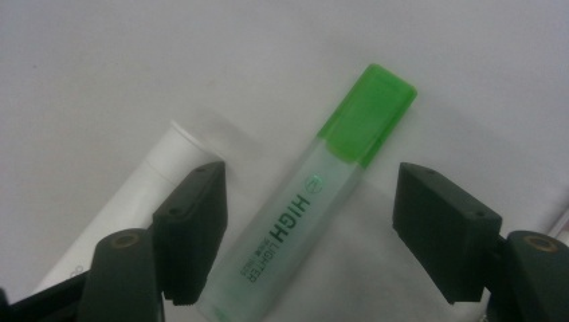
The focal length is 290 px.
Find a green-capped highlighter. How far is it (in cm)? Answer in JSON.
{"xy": [316, 201], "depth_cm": 11.2}
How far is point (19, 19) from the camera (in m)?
0.152
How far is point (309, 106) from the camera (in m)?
0.133
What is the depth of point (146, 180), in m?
0.108
